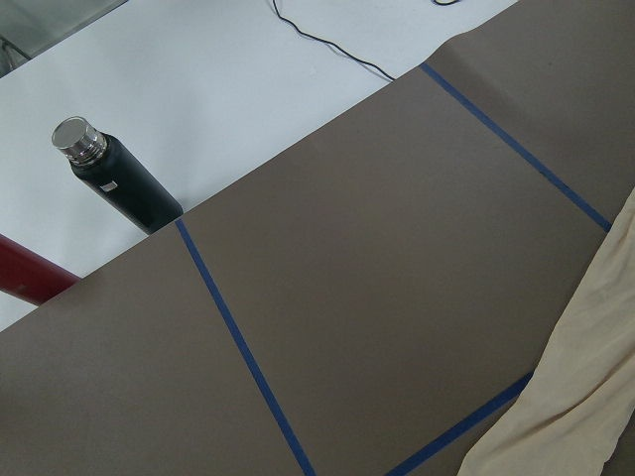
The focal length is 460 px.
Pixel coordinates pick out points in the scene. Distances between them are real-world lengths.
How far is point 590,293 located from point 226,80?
69.4 cm

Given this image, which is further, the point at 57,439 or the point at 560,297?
the point at 57,439

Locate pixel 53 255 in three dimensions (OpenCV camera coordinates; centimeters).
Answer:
(-44.4, 2.4, 77.2)

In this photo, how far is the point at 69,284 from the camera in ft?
2.165

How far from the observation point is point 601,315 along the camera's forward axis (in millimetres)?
454

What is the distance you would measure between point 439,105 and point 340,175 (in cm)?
16.1

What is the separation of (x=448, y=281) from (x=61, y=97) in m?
0.872

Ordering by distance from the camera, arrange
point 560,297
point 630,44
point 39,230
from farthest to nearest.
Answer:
point 39,230, point 630,44, point 560,297

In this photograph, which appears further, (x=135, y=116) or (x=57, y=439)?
(x=135, y=116)

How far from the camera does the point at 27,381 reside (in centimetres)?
55.8

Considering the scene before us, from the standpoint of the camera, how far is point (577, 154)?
0.537m

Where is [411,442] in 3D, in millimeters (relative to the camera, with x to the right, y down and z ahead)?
(90, 195, 444)

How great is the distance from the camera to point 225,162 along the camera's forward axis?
2.557 ft

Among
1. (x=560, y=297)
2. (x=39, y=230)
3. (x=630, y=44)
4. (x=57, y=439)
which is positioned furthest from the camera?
(x=39, y=230)

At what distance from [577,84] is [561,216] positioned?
0.628ft

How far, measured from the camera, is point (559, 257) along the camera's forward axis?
491mm

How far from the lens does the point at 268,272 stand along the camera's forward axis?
0.555 metres

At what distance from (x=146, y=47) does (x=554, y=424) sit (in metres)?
0.969

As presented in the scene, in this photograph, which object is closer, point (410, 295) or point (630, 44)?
point (410, 295)

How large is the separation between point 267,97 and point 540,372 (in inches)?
24.34

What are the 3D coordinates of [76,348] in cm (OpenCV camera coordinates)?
(-29.5, 13.2, 56.4)

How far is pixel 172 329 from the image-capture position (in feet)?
1.798

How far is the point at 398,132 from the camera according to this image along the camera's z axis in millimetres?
603
